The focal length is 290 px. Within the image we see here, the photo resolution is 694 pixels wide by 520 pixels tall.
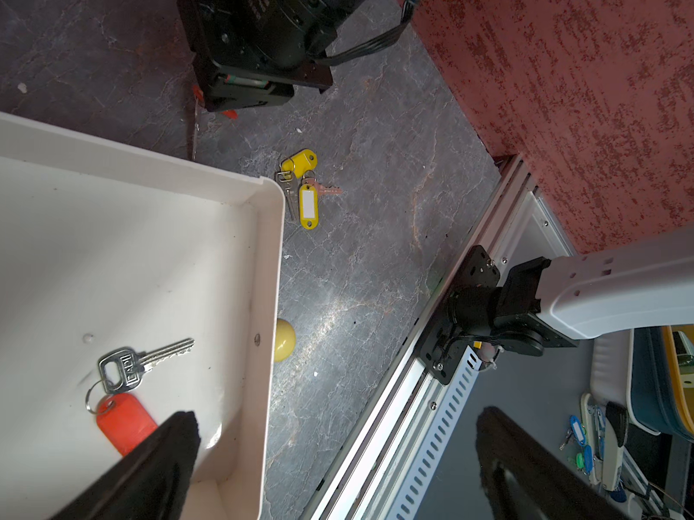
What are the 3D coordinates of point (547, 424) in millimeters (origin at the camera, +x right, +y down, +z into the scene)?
(347, 267, 525)

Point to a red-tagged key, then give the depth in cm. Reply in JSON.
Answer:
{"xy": [126, 420], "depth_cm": 17.6}

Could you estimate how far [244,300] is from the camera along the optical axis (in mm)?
224

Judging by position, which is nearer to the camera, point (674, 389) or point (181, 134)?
point (181, 134)

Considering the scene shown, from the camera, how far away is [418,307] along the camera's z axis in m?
0.408

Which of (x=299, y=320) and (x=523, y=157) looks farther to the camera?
(x=523, y=157)

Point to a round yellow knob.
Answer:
[284,339]

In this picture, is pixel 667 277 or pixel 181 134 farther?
pixel 181 134

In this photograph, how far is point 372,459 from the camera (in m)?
0.351

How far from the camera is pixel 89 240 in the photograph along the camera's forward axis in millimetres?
174

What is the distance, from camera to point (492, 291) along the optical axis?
0.373 meters

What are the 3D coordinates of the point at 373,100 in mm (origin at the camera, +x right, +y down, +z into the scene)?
(35, -204, 399)

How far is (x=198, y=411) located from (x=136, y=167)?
0.155m

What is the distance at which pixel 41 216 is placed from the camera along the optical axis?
0.534ft

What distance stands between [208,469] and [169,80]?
0.317 m

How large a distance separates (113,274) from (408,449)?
36.8cm

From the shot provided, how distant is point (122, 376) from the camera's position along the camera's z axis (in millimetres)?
177

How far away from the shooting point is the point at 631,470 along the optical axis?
0.608 metres

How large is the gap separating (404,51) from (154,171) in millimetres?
412
